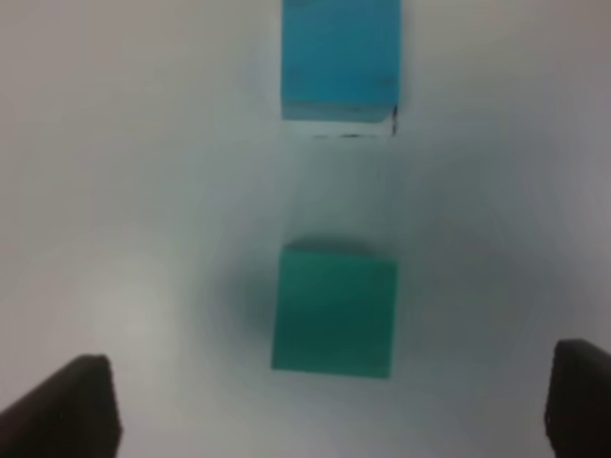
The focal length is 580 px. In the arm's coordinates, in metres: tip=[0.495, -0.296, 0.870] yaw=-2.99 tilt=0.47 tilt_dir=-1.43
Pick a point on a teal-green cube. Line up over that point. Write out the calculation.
Teal-green cube: pixel (334, 313)
Spot straight below the gripper: (305, 334)
Error right in the image ≈ 0.009 m
Error up in the image ≈ 0.007 m
Image right, in the arm's axes = (cos(yaw), sin(yaw)) = (cos(-2.99), sin(-2.99)) = (-0.989, -0.151)
Image up, in the arm's axes = (-sin(yaw), cos(yaw)) = (0.151, -0.989)
Move = error right * image right + error up * image up = 0.009 * (-0.989, -0.151) + 0.007 * (0.151, -0.989) = (-0.008, -0.008) m
Target = tip + move = (0.495, -0.296) + (-0.008, -0.008) = (0.487, -0.304) m
Length of the move = sqrt((-0.008)^2 + (-0.008)^2) = 0.011 m
Lined up already (within 0.02 m)? 0.011 < 0.02, so yes
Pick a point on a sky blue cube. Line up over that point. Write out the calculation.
Sky blue cube: pixel (341, 57)
Spot straight below the gripper: (305, 334)
Error right in the image ≈ 0.011 m
Error up in the image ≈ 0.092 m
Image right, in the arm's axes = (cos(yaw), sin(yaw)) = (cos(-2.99), sin(-2.99)) = (-0.989, -0.151)
Image up, in the arm's axes = (-sin(yaw), cos(yaw)) = (0.151, -0.989)
Move = error right * image right + error up * image up = 0.011 * (-0.989, -0.151) + 0.092 * (0.151, -0.989) = (0.003, -0.093) m
Target = tip + move = (0.495, -0.296) + (0.003, -0.093) = (0.498, -0.389) m
Length of the move = sqrt(0.003^2 + (-0.093)^2) = 0.093 m
Lined up already (within 0.02 m)? 0.093 >= 0.02, so no
